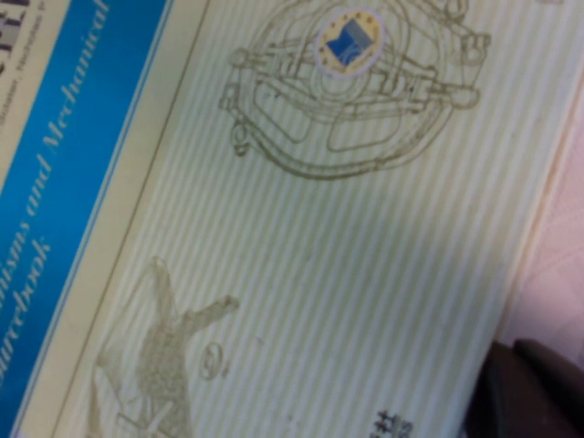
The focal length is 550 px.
the camera and the spot at [505, 370] less than 18 cm apart?
(a) Yes
(b) No
(a)
the camera and the spot at [489, 407] less than 5 cm apart?
(a) No
(b) Yes
(a)
the camera and the spot at [540, 391] less than 20 cm apart?
(a) Yes
(b) No
(a)
the camera and the spot at [539, 383] less than 20 cm apart?
(a) Yes
(b) No
(a)
the camera and the spot at [495, 375] less than 5 cm apart?
(a) Yes
(b) No
(b)
Straight-line distance, the spot at [505, 370] to the spot at [495, 375]?
0.2 cm
For the log: distance between the spot at [540, 391] and the spot at [539, 383]?
0.3 cm
